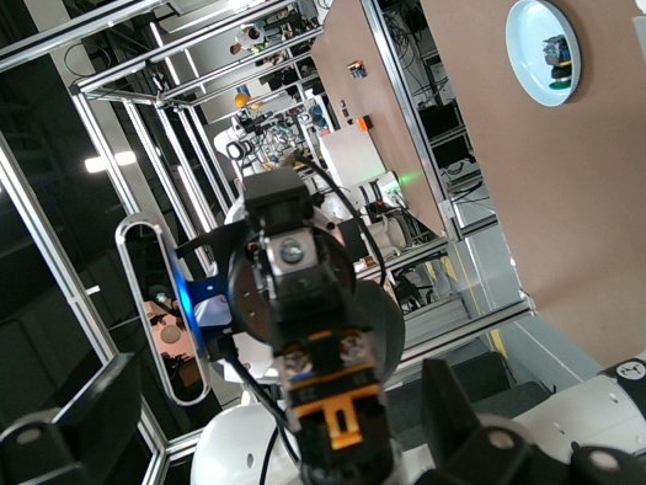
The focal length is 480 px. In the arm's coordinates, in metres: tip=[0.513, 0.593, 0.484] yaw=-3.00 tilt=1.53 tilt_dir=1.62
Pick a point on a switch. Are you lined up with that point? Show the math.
Switch: pixel (338, 406)
Where the gripper would land if lowered vertically: right of the picture
Gap right in the picture ≈ 0.005 m, after correcting for the viewing angle (in raw pixels, the point is left of the landing spot)
Gap up in the picture ≈ 0.031 m
Picture right, in the arm's axes = (cos(yaw), sin(yaw)) = (cos(-3.00), sin(-3.00)) = (-0.990, -0.141)
Picture up, in the arm's axes = (-sin(yaw), cos(yaw)) = (0.141, -0.990)
Move = gap right × picture right + gap up × picture up = 0.005 × (-0.990, -0.141) + 0.031 × (0.141, -0.990) = (-0.001, -0.031) m
Goal = tip + move = (0.513, 0.593) + (-0.001, -0.031) = (0.512, 0.562) m
Distance to move = √((-0.001)² + (-0.031)²) = 0.031 m
Lined up (within 0.02 m)? 0.031 ≥ 0.02, so no
